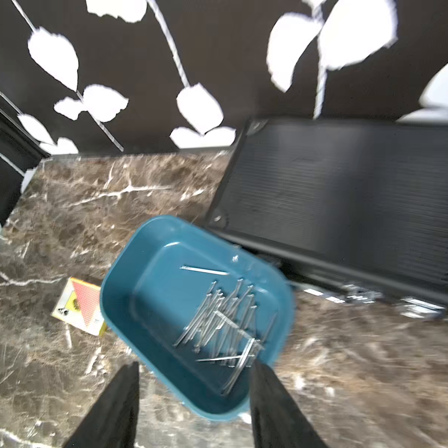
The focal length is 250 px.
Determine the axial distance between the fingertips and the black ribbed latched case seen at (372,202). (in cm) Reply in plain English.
Counting only the direction the gripper points, the black ribbed latched case is ahead of the jaw tips by 20.4 cm.
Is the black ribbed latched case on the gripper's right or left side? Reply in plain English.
With the gripper as reference, the black ribbed latched case sits to the right.
